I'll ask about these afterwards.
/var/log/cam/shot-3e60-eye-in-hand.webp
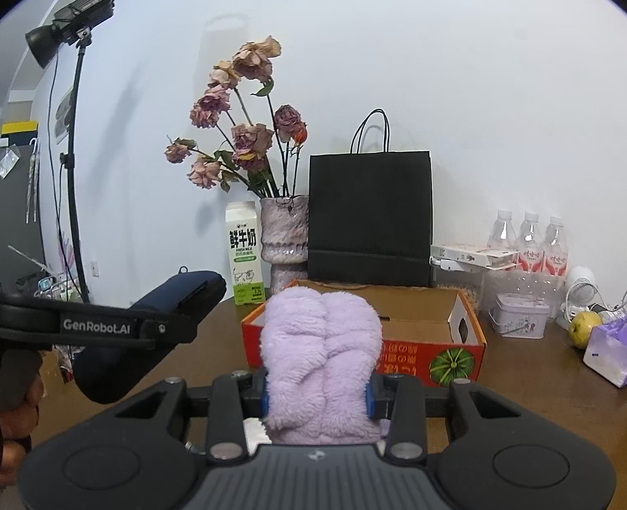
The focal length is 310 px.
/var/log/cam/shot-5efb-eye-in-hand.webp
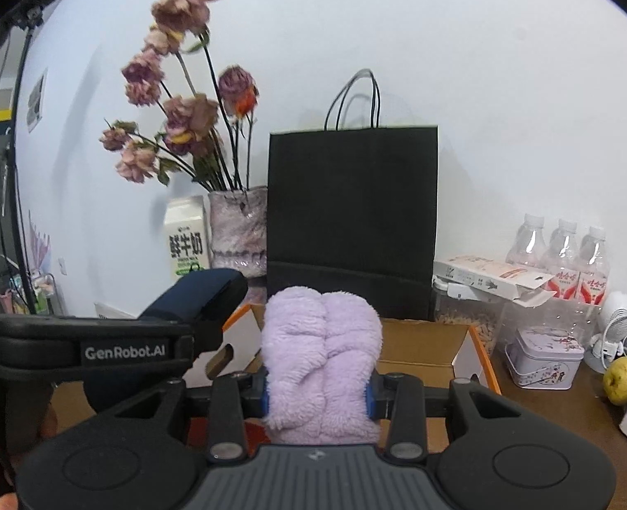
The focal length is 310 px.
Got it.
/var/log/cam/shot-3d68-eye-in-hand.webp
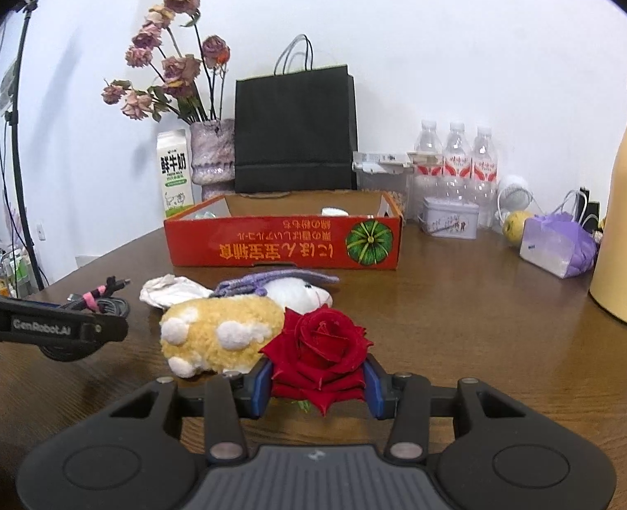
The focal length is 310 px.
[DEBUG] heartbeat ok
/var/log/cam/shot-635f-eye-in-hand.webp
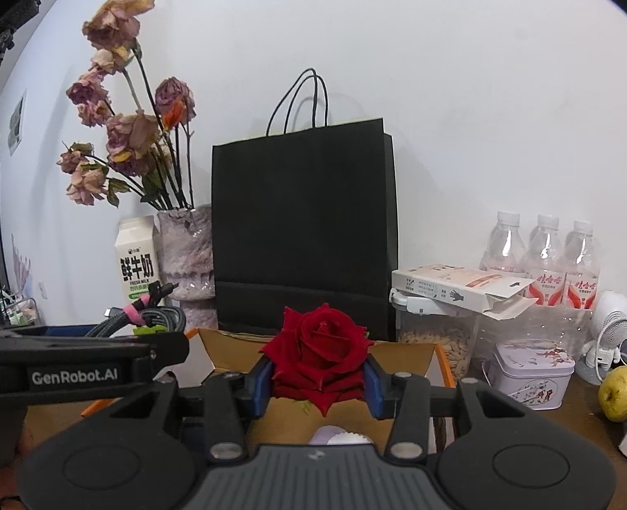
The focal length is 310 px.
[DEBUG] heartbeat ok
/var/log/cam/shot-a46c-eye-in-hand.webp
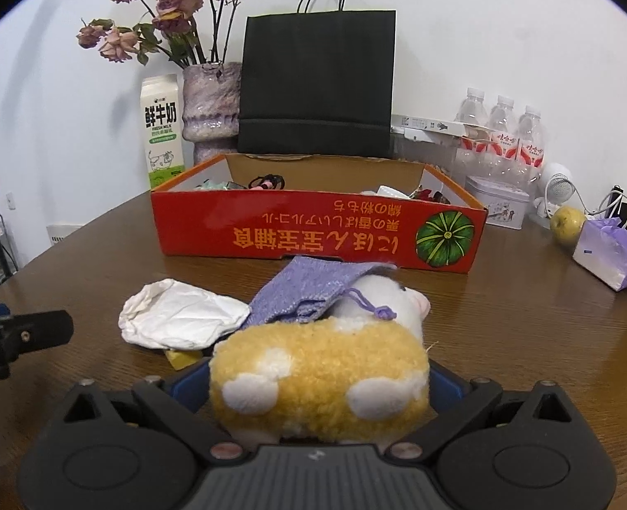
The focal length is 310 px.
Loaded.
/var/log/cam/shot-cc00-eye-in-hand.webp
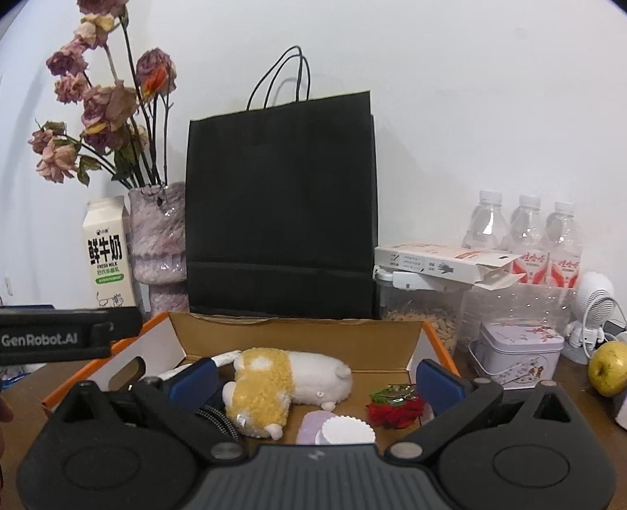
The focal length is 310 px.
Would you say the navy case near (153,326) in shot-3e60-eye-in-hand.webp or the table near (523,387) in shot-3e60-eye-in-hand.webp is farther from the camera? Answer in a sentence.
The table is further away.

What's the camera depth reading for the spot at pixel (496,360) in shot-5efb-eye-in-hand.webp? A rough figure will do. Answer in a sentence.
That's 388 millimeters.

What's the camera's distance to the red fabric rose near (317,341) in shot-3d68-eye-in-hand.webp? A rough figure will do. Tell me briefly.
Maybe 125 millimeters.

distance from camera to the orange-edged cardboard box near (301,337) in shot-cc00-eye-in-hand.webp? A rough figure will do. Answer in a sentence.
The orange-edged cardboard box near (301,337) in shot-cc00-eye-in-hand.webp sits about 347 millimeters away.

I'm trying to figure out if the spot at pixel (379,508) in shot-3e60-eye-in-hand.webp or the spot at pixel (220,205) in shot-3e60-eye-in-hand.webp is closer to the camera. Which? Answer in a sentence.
The spot at pixel (379,508) in shot-3e60-eye-in-hand.webp is nearer the lens.

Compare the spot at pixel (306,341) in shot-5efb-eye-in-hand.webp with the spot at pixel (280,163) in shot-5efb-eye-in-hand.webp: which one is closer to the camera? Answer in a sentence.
Pretty sure it's the spot at pixel (306,341) in shot-5efb-eye-in-hand.webp.

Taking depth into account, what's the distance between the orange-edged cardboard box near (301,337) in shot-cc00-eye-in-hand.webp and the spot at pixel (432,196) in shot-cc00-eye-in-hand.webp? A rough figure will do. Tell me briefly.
Roughly 265 millimeters.

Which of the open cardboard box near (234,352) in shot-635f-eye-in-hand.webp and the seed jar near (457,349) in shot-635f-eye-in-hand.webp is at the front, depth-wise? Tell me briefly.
The seed jar, I think.

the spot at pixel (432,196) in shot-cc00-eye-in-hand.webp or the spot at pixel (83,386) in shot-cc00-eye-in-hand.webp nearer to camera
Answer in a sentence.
That would be the spot at pixel (83,386) in shot-cc00-eye-in-hand.webp.

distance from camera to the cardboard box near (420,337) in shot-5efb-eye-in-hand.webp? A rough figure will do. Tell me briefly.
Around 388 millimeters.

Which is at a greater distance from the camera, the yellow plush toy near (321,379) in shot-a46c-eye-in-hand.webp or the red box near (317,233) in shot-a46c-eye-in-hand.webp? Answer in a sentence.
That's the red box.

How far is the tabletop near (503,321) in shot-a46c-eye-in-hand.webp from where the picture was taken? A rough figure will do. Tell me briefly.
Somewhere near 219 millimeters.

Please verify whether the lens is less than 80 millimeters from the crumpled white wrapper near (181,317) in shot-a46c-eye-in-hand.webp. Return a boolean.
false

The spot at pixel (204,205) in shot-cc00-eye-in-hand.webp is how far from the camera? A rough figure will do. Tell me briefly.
383 millimeters, roughly.

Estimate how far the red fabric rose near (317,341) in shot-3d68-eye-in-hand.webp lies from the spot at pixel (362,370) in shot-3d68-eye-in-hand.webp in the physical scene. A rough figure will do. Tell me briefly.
About 23 millimeters, straight-line.

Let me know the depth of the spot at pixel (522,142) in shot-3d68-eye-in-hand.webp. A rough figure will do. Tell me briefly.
542 millimeters, roughly.

